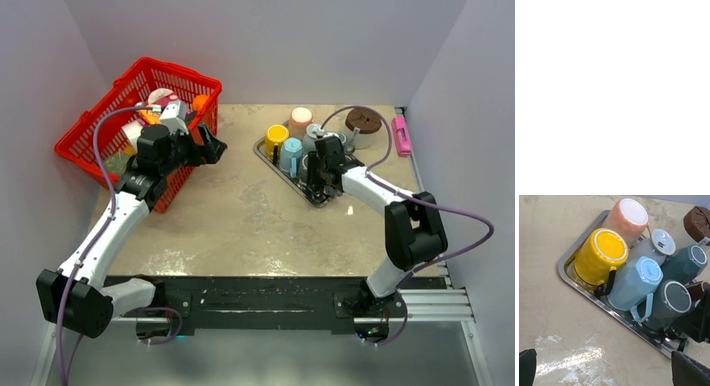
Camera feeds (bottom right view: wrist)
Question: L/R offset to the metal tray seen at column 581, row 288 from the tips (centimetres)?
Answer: Left: 5.9 centimetres

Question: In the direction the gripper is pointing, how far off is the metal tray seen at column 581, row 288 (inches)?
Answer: About 10.8 inches

